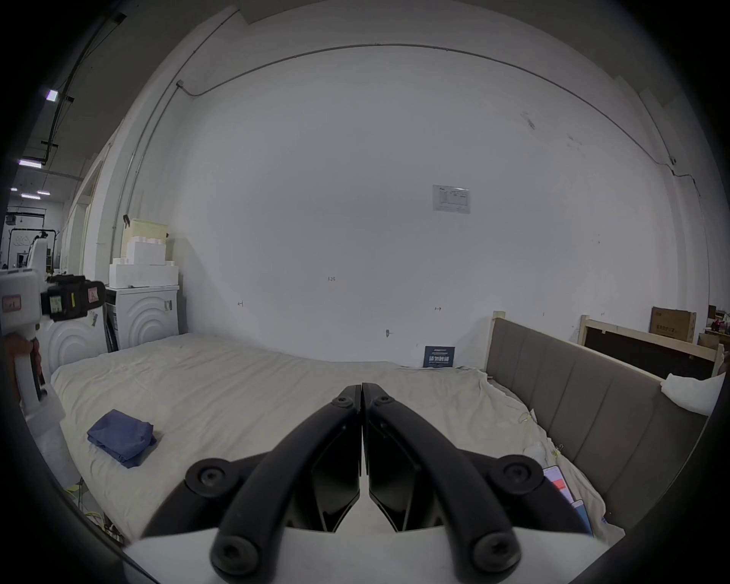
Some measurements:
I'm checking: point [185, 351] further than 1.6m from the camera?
No
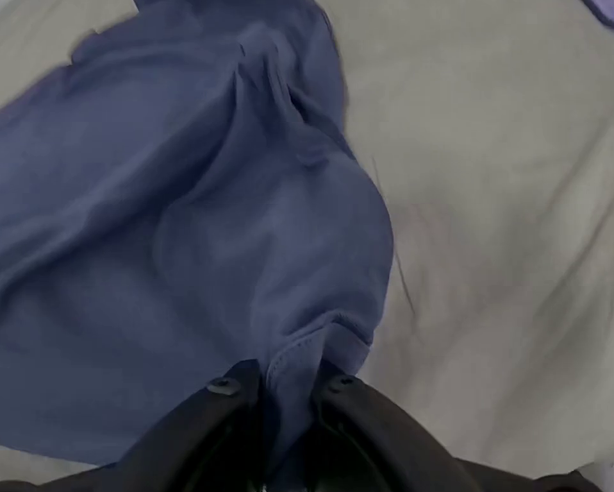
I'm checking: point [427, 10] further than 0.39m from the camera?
No
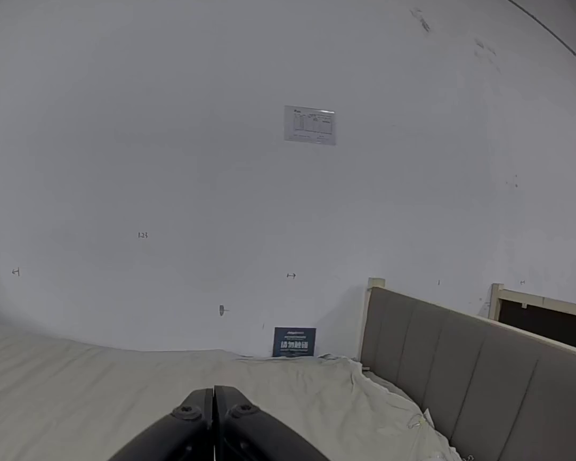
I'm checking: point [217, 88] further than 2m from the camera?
No
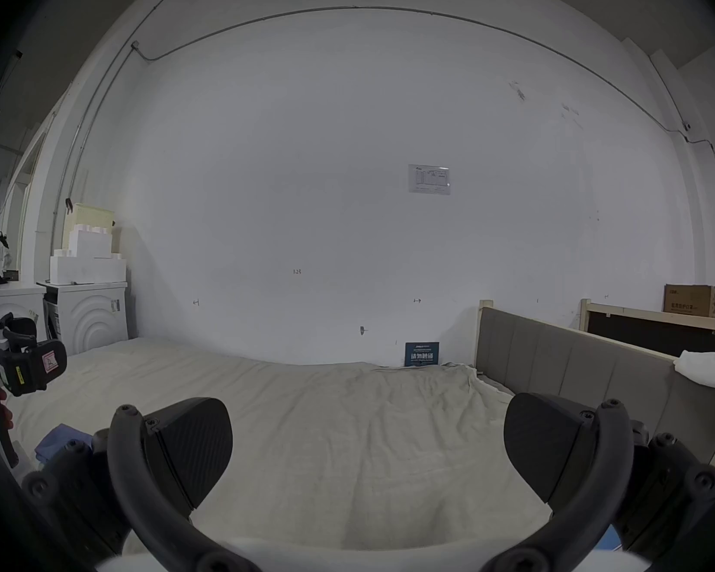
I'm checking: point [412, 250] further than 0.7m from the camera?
Yes
